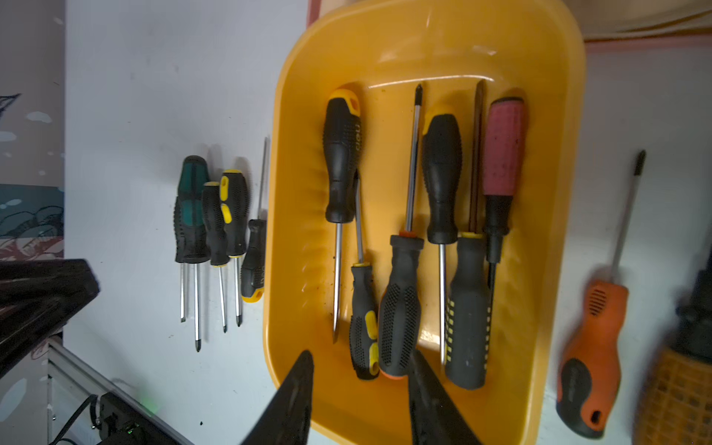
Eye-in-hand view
1. How far off is the black-handled screwdriver at (364, 325) from the hand's fingertips? (in centimetres) Answer in a sentence.
Distance from the claw tips to the black-handled screwdriver at (364, 325) is estimated at 9.6 cm.
2. Give the up/down error between the gripper's forward axis and the black screwdriver at (441, 138), measured in the wrist camera view. (in centimetres) Answer in a sentence.
Seen from the wrist camera, the black screwdriver at (441, 138) sits off the gripper axis vertically, at 6.0 cm up.
3. Sideways move to line up with the black screwdriver at (441, 138), please. (in centimetres) Answer in a sentence.
The left-right offset of the black screwdriver at (441, 138) with respect to the end effector is 5.4 cm right.
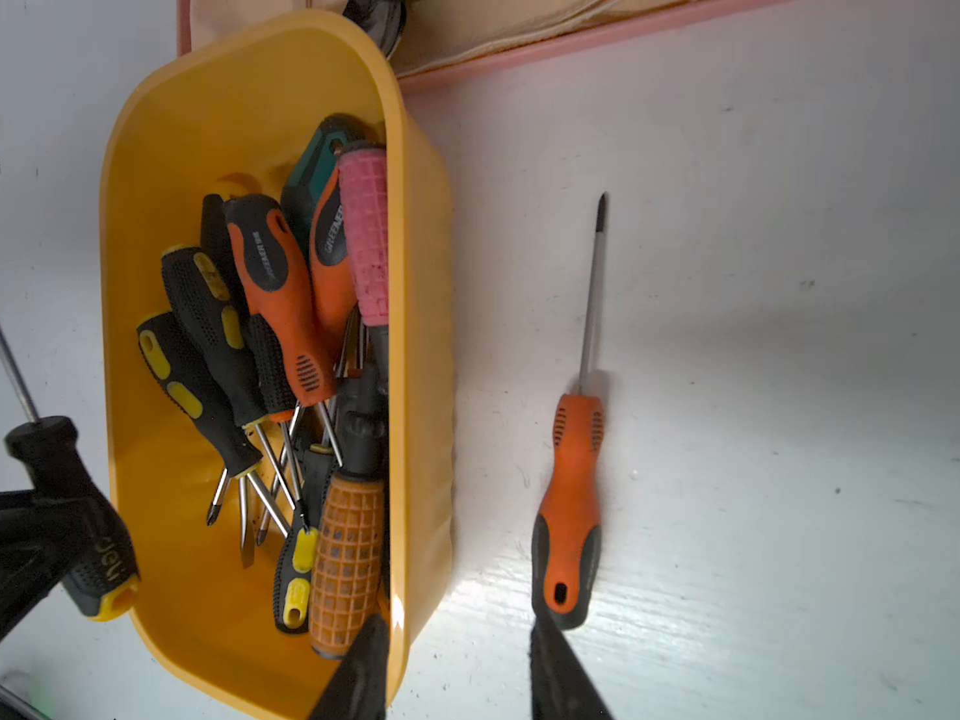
4. How far off is the orange screwdriver at (565, 526) from the hand's fingertips? (in centimetres) Answer in a sentence.
Distance from the claw tips to the orange screwdriver at (565, 526) is estimated at 7.8 cm.
5. Give the up/down error between the gripper's forward axis and the yellow storage box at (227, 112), measured in the wrist camera view. (in centimetres) Answer in a sentence.
Seen from the wrist camera, the yellow storage box sits off the gripper axis vertically, at 10.3 cm up.
6. Sideways move to line up with the yellow storage box, please. (in centimetres) Answer in a sentence.
The left-right offset of the yellow storage box with respect to the end effector is 10.5 cm left.
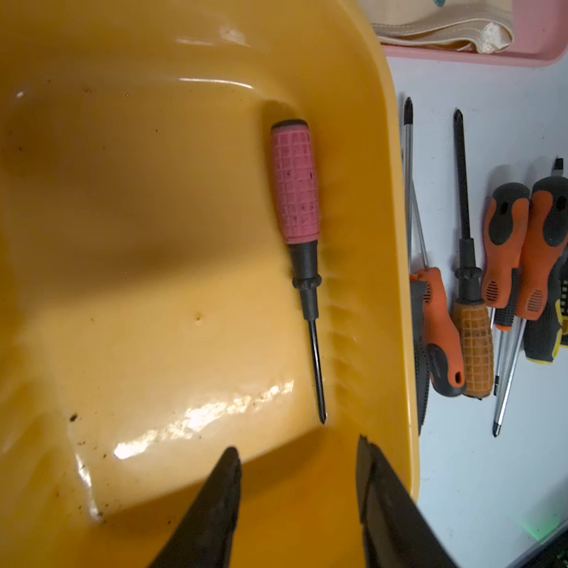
7. How far off is the orange screwdriver at (552, 208) from the hand's fingertips? (in centimetres) Answer in a sentence.
Distance from the claw tips to the orange screwdriver at (552, 208) is estimated at 24.4 cm.
8. Give the up/down error between the gripper's forward axis and the pink-handled screwdriver at (290, 135), measured in the wrist camera view. (in centimetres) Answer in a sentence.
Seen from the wrist camera, the pink-handled screwdriver at (290, 135) sits off the gripper axis vertically, at 7.7 cm up.
9. Sideways move to line up with the pink-handled screwdriver at (290, 135), please. (in centimetres) Answer in a sentence.
The left-right offset of the pink-handled screwdriver at (290, 135) with respect to the end effector is 0.4 cm left.
